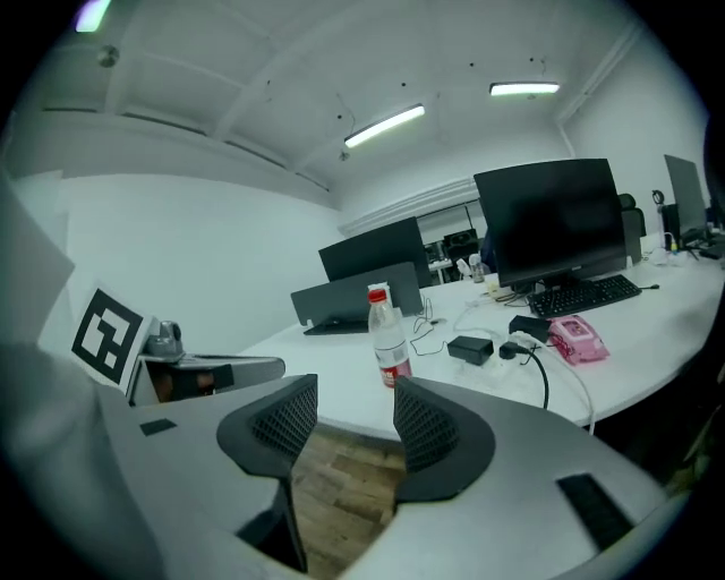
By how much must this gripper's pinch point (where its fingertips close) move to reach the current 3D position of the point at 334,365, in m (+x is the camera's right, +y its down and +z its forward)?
(-0.077, 0.191, 0.427)

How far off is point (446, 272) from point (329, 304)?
2.843 m

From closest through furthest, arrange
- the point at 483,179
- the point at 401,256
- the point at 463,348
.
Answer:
the point at 463,348, the point at 483,179, the point at 401,256

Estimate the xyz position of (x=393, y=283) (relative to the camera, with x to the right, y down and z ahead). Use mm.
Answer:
(151, -34, 771)

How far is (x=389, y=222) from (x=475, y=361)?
3284 millimetres

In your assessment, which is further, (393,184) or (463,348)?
(393,184)

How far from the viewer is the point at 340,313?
0.935m

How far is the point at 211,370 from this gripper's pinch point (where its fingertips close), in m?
0.108

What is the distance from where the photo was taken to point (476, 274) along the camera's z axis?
37.51 inches

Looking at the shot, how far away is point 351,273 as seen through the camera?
0.989 meters

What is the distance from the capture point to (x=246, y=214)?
1695mm

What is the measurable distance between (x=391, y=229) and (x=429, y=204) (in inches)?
102.41

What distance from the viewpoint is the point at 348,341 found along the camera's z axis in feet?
2.317

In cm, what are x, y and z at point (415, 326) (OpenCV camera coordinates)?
(21.8, 14.2, 65.6)

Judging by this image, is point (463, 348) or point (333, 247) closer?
point (463, 348)

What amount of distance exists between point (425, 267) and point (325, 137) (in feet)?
9.116

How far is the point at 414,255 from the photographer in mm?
836

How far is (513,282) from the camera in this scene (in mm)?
439

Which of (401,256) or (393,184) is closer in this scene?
(401,256)

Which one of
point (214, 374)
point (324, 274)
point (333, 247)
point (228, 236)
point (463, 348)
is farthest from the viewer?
point (324, 274)

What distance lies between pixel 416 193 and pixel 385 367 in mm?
3251

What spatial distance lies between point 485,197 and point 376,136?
10.344ft

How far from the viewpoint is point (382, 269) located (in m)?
0.780

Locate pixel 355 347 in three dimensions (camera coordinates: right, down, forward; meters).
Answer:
(-0.020, 0.212, 0.630)

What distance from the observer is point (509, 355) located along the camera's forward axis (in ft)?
0.862

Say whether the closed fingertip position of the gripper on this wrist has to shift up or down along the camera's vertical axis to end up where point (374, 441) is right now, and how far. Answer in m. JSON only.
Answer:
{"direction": "down", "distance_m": 0.227}

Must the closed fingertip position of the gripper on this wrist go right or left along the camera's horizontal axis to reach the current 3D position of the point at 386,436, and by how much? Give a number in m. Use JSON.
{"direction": "right", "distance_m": 0.054}
